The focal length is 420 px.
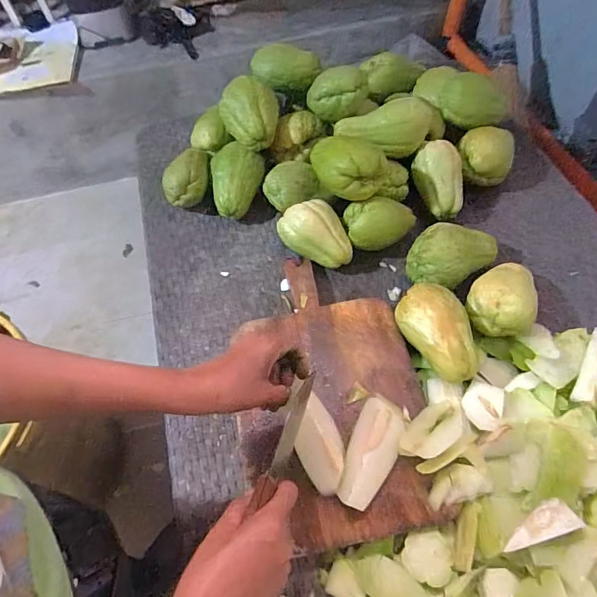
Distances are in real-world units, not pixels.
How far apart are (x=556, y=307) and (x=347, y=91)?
44.2 centimetres

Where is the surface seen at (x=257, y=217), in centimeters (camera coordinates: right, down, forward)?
(-7.2, -14.3, 73.9)

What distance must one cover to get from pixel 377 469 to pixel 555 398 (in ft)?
0.796

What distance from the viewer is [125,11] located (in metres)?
1.578

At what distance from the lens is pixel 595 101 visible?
1.178 metres

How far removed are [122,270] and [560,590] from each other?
5.055 feet

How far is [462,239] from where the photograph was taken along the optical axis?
0.585 metres

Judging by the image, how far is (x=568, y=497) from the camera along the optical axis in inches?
16.75

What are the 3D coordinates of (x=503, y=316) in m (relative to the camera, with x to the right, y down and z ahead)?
(0.258, 0.023, 0.530)

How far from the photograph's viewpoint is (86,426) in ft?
4.127

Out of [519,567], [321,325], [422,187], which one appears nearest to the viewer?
[519,567]

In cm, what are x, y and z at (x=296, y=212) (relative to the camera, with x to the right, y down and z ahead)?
(-0.4, -13.1, 64.0)

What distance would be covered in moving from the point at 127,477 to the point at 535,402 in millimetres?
1104

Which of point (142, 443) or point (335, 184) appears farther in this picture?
point (142, 443)

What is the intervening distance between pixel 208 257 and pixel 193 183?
0.410 ft

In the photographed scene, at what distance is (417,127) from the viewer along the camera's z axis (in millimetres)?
649

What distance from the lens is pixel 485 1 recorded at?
1503 mm

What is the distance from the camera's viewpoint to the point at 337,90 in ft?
2.094

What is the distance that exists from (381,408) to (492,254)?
29.1 centimetres

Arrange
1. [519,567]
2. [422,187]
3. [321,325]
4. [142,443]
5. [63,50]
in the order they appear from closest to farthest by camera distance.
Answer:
1. [519,567]
2. [321,325]
3. [422,187]
4. [142,443]
5. [63,50]

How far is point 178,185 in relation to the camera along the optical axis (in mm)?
690

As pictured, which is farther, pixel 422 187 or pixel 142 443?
pixel 142 443
